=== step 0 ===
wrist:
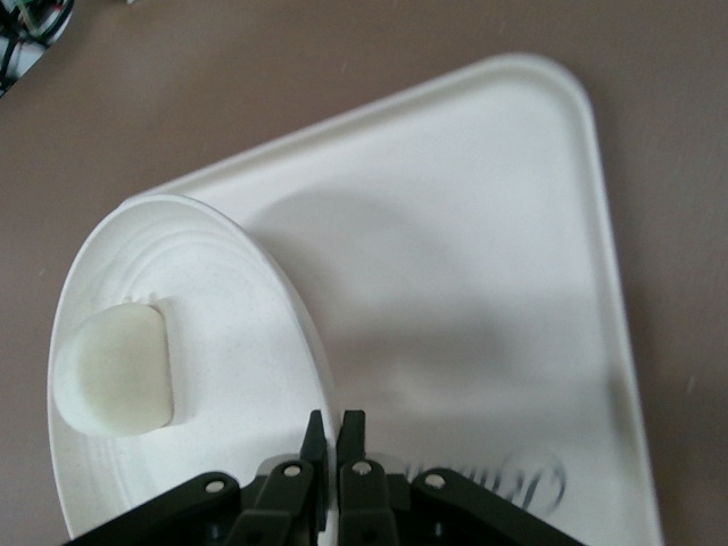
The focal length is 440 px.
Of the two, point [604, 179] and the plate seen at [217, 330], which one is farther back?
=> the plate seen at [217, 330]
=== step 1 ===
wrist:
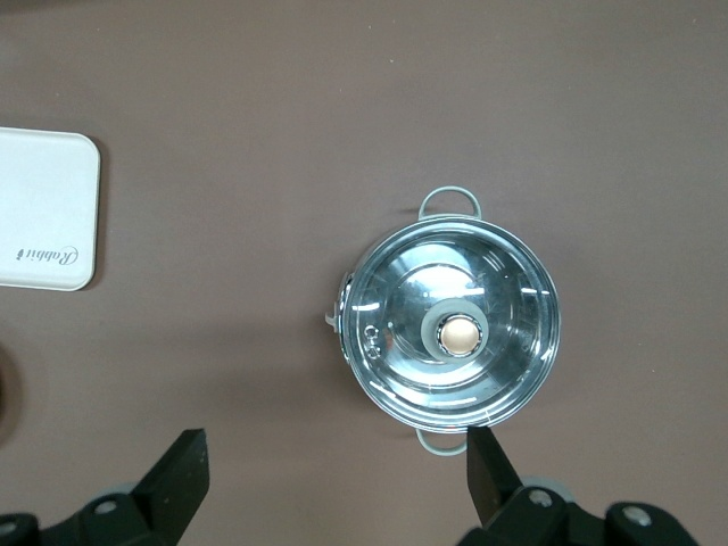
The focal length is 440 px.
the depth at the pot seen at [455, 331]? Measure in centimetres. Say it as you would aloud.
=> forty-three centimetres
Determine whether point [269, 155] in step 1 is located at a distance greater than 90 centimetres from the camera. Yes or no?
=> no
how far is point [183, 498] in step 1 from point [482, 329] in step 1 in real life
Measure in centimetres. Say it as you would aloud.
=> thirty-six centimetres
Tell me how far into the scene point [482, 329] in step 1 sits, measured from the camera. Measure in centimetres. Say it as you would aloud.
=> forty-four centimetres
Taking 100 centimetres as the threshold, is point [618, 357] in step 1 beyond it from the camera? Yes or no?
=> no
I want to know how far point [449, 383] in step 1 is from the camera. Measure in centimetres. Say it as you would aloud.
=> fifty-seven centimetres
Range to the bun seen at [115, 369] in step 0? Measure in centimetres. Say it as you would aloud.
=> twenty centimetres
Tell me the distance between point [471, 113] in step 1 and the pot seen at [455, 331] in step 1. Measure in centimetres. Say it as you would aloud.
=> thirty-three centimetres
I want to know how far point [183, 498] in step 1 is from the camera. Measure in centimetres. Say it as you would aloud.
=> thirteen centimetres
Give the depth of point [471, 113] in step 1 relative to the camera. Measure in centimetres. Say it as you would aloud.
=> sixty centimetres
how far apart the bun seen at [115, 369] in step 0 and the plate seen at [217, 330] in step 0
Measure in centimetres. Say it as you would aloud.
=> five centimetres
